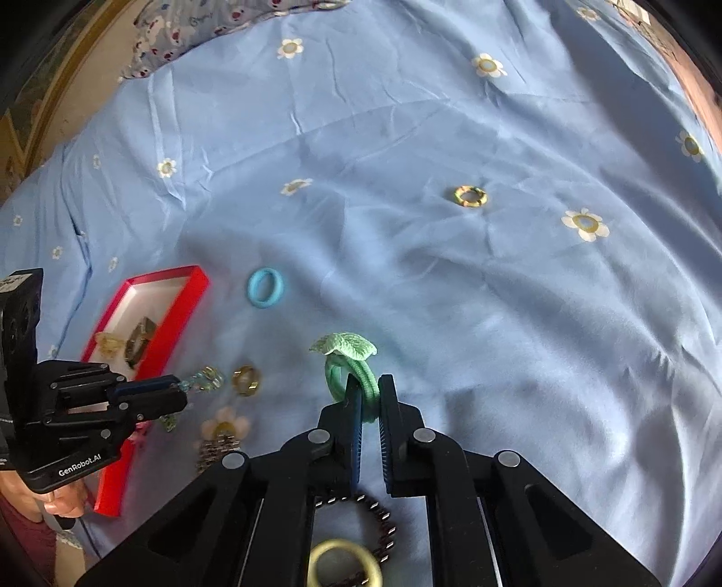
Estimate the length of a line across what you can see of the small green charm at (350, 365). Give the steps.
True size ≈ 4.2 cm
Opposite edges: (335, 333), (375, 418)
Size in pixels = √((375 - 335)² + (418 - 333)²) = 94 px
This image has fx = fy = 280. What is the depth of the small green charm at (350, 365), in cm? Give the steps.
Depth = focal length × true size / size in pixels = 280 × 4.2 / 94 = 12.5 cm
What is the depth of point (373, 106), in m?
0.32
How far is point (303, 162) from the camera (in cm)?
35.7
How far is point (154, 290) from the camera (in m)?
0.31
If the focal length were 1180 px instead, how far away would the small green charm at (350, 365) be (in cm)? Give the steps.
Depth = focal length × true size / size in pixels = 1180 × 4.2 / 94 = 52.7 cm
